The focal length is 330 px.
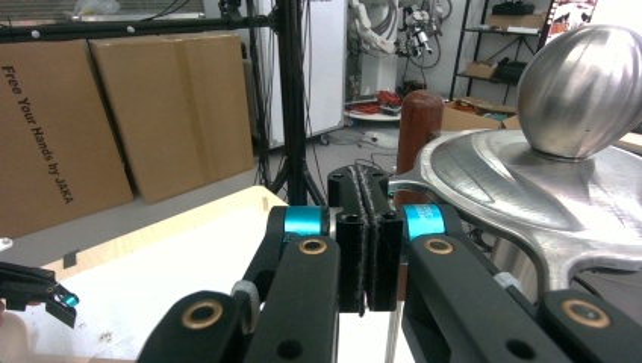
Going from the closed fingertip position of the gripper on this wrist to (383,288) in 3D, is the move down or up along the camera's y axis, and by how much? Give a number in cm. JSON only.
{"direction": "down", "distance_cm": 2.2}

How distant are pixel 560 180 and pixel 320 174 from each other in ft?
7.401

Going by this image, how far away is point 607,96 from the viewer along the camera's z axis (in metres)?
0.085

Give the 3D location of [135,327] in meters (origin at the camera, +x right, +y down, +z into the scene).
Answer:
(-0.286, 0.226, 0.502)

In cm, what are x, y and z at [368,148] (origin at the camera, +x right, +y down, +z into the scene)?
(38.5, -26.0, 269.8)

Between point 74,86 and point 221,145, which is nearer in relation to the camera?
point 74,86

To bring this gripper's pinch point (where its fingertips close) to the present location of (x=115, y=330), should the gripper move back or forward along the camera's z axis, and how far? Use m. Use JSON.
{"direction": "forward", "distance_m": 0.385}

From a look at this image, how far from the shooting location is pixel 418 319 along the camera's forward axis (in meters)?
0.075

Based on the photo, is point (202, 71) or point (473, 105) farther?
point (473, 105)

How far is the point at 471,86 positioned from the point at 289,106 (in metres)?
2.428

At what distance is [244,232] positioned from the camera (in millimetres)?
705

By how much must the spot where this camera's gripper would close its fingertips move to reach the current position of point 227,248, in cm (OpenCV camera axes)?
(-19.6, 13.0, 54.4)

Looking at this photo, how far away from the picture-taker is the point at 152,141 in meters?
1.871

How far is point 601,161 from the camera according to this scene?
99 millimetres

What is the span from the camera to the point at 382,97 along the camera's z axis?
3092mm

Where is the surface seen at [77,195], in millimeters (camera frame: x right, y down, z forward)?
(-1350, 84, 1809)

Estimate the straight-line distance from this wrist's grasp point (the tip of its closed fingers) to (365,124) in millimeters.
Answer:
3132

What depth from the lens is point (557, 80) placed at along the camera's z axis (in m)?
0.089

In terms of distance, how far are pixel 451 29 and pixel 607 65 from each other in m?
3.534

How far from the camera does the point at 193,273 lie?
1.970 feet

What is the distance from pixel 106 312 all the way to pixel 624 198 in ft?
2.127

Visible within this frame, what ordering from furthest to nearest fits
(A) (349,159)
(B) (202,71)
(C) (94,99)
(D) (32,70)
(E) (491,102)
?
(E) (491,102) → (A) (349,159) → (B) (202,71) → (C) (94,99) → (D) (32,70)

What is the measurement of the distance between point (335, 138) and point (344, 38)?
814 millimetres

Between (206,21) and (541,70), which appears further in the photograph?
(206,21)

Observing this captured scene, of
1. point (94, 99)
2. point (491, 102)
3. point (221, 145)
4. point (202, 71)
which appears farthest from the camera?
point (491, 102)

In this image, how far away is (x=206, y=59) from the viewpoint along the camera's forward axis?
6.255ft

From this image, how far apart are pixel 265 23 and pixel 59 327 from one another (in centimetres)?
122.9
